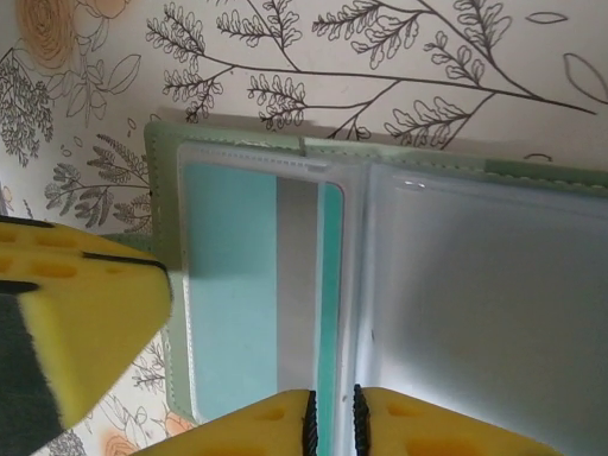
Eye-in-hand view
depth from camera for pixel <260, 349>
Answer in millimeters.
About 133 millimeters from the camera.
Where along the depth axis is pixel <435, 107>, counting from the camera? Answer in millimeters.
I'd estimate 96 millimeters.
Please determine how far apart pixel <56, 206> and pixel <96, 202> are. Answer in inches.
My estimate is 1.2 inches.
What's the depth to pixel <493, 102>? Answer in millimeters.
Estimated at 89 millimeters.
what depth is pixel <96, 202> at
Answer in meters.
Around 0.179 meters.
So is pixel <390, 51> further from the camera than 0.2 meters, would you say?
No.
